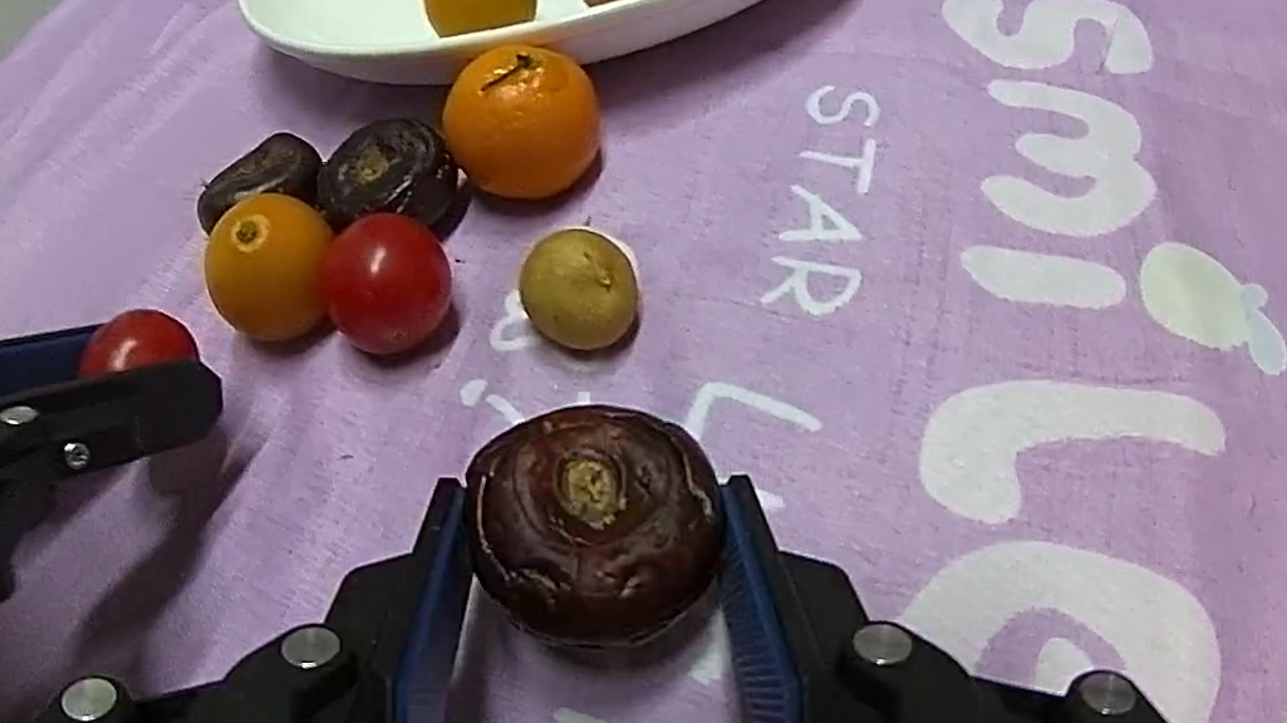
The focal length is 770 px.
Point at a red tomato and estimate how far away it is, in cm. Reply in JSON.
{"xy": [383, 275], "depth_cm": 16.3}
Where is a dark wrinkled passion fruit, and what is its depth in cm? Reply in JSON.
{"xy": [397, 167], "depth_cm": 19.0}
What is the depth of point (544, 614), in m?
0.104
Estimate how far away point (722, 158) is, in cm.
20.0
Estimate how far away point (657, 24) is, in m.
0.202
